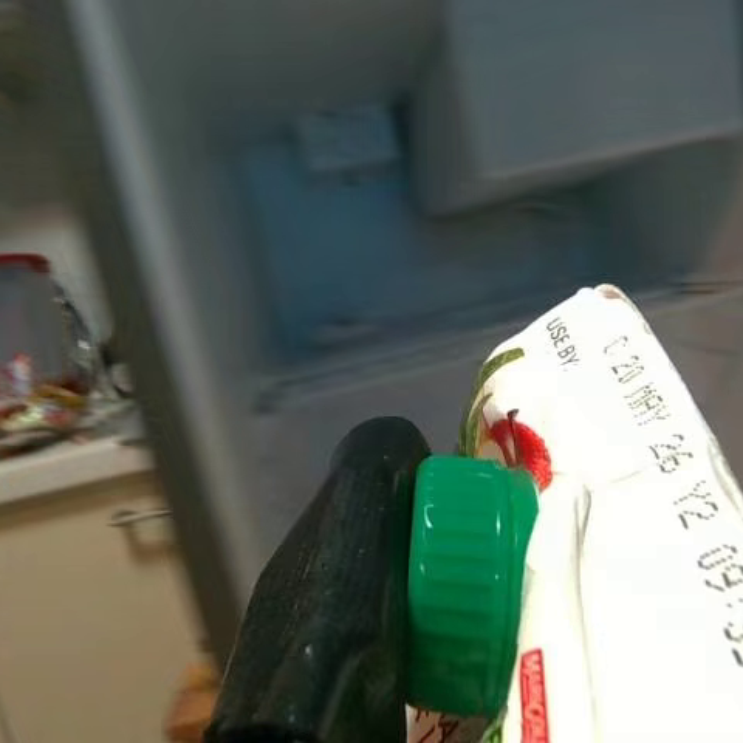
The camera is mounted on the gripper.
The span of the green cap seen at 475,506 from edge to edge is 1.1 centimetres.
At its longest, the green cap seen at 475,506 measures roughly 2.7 centimetres.
